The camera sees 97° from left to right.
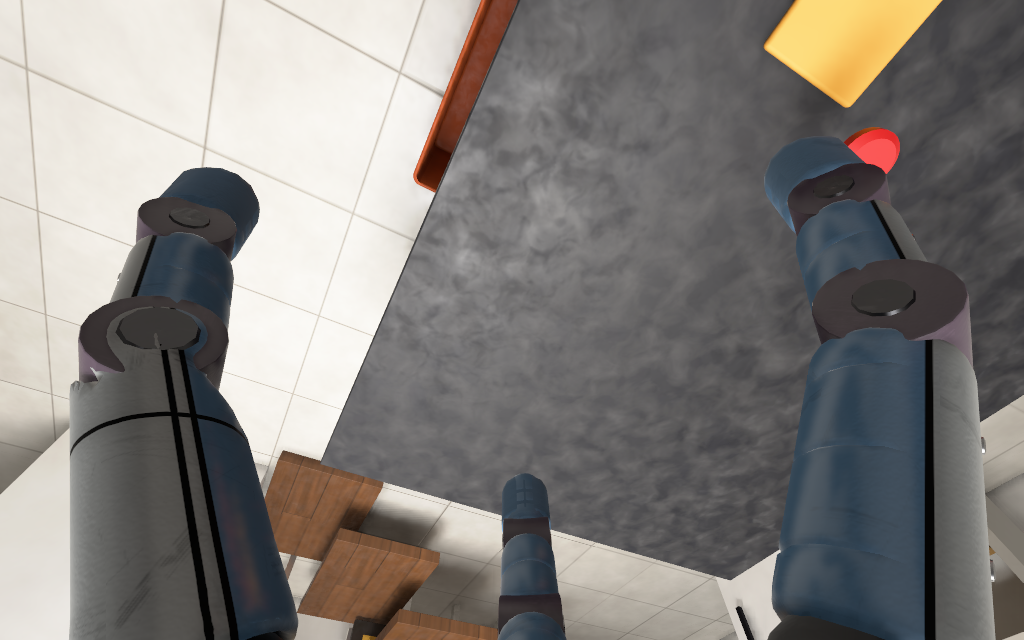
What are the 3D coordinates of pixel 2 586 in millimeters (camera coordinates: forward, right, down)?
(1313, -1484, 776)

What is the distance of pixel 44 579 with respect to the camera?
1.364 m

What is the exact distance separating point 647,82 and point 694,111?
6.0cm

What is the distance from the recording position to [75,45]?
3.466 ft

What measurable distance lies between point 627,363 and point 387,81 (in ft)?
3.017

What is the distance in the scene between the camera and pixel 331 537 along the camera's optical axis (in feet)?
7.109

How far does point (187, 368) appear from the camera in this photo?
64mm

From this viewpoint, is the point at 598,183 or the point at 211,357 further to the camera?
the point at 598,183

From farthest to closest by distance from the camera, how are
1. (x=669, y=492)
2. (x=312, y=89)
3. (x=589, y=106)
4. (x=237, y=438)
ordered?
(x=312, y=89)
(x=669, y=492)
(x=589, y=106)
(x=237, y=438)

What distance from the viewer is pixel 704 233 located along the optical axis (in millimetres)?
549

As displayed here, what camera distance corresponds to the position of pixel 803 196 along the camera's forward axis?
9.2 centimetres

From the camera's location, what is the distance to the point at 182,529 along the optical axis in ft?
0.161

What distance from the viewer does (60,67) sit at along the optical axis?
3.548 feet

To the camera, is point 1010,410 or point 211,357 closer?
point 211,357

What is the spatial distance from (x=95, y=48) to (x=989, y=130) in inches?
65.31

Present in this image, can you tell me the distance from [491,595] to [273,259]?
7.439 ft

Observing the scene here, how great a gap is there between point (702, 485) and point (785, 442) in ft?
0.538

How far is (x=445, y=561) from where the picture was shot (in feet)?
7.886

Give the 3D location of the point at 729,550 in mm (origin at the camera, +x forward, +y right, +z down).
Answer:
(969, 467, 495)

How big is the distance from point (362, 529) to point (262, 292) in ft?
4.476

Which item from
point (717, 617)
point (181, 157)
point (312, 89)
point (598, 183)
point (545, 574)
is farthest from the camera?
point (717, 617)

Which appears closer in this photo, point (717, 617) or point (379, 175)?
point (379, 175)

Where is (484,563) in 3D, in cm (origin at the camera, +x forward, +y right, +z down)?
(242.1, -14.8, 130.8)
